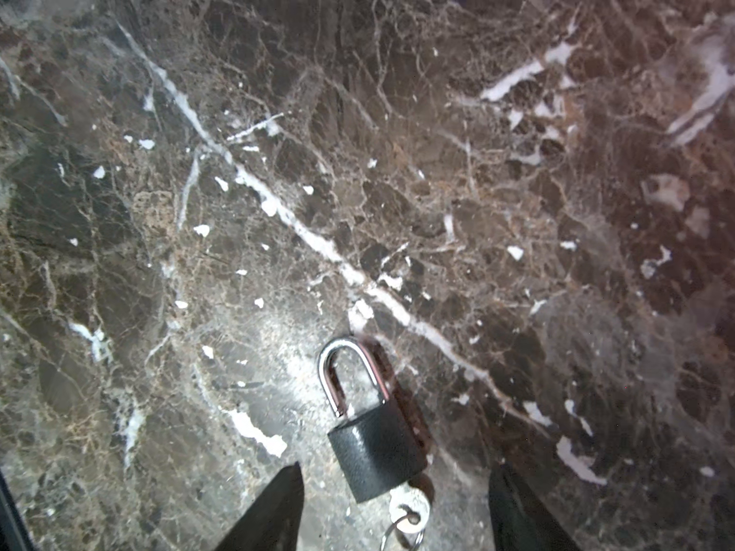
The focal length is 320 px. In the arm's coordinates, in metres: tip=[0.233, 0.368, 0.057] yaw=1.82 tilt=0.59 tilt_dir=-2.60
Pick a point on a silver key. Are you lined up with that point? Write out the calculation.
Silver key: pixel (408, 499)
Going straight down, the gripper lands at: (405, 447)
Gap right in the picture ≈ -0.001 m
Gap up in the picture ≈ -0.024 m
Picture right, in the arm's axes = (cos(yaw), sin(yaw)) = (cos(1.82), sin(1.82)) = (-0.247, 0.969)
Picture up, in the arm's axes = (-sin(yaw), cos(yaw)) = (-0.969, -0.247)
Move = gap right × picture right + gap up × picture up = -0.001 × (-0.247, 0.969) + (-0.024) × (-0.969, -0.247) = (0.024, 0.005) m
Target = tip + move = (0.233, 0.368) + (0.024, 0.005) = (0.257, 0.373) m
Length of the move = √(0.024² + 0.005²) = 0.025 m
Lined up (within 0.02 m)? 0.025 ≥ 0.02, so no
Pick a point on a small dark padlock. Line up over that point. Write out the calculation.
Small dark padlock: pixel (376, 449)
Going straight down, the gripper lands at: (405, 447)
Gap right in the picture ≈ -0.011 m
Gap up in the picture ≈ -0.001 m
Picture right, in the arm's axes = (cos(yaw), sin(yaw)) = (cos(1.82), sin(1.82)) = (-0.247, 0.969)
Picture up, in the arm's axes = (-sin(yaw), cos(yaw)) = (-0.969, -0.247)
Move = gap right × picture right + gap up × picture up = -0.011 × (-0.247, 0.969) + (-0.001) × (-0.969, -0.247) = (0.004, -0.010) m
Target = tip + move = (0.233, 0.368) + (0.004, -0.010) = (0.237, 0.358) m
Length of the move = √(0.004² + (-0.010)²) = 0.011 m
Lined up before the move (within 0.02 m)? 0.011 < 0.02, so yes
